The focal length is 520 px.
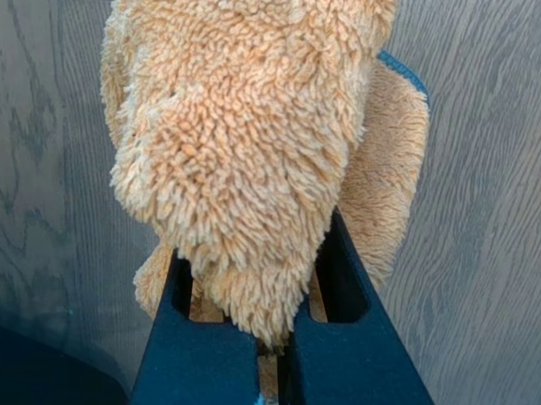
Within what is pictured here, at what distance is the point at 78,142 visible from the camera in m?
0.431

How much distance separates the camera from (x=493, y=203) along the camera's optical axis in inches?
19.68

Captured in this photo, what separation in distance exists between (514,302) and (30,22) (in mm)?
526

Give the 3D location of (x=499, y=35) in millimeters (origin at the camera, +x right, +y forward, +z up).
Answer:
(178, 424, 132)

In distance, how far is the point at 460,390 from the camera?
24.34 inches

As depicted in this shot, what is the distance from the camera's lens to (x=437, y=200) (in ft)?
1.614

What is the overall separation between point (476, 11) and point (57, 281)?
1.449 ft

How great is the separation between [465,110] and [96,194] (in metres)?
0.328

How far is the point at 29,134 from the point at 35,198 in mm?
63

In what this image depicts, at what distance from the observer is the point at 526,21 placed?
421 mm

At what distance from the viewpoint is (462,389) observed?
24.29 inches

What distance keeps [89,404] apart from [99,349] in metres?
0.075

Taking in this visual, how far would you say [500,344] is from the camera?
588 millimetres

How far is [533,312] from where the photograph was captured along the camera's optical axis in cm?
56.8

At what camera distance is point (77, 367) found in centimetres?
50.6

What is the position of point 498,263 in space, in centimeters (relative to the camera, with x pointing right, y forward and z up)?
(21.8, 53.3, -5.8)

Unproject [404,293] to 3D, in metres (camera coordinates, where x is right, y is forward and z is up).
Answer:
(0.131, 0.542, -0.090)
